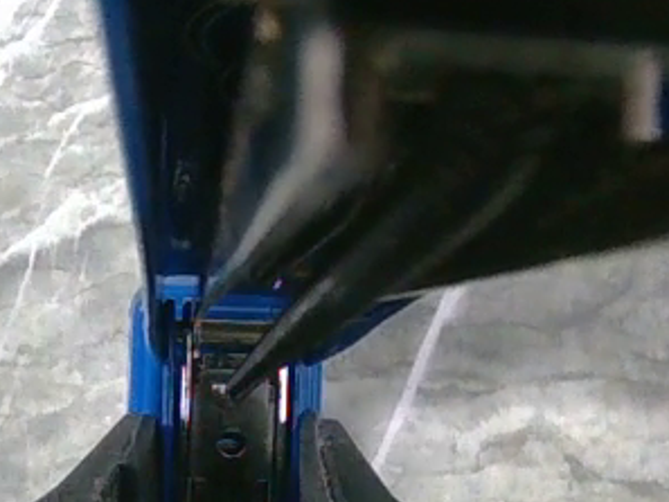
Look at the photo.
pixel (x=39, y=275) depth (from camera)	7.7 in
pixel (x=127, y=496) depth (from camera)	4.5 in
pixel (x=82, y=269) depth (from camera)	7.6 in
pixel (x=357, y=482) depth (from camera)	4.4 in
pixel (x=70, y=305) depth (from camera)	7.7 in
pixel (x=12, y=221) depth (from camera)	7.6 in
